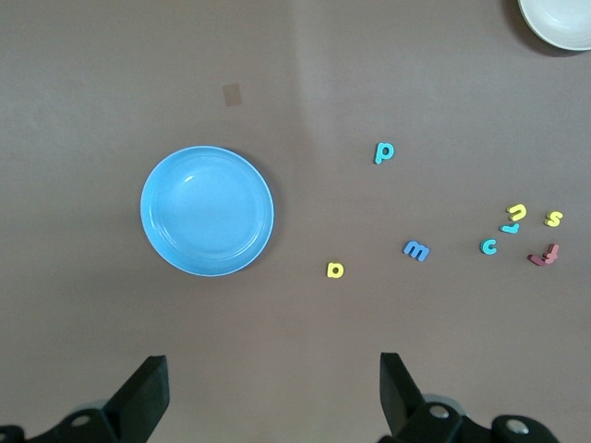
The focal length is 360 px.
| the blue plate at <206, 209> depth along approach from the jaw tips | 392 mm. |
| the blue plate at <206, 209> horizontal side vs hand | Left. |
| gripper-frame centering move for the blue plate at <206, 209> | 132 mm to the left, 52 mm up. |
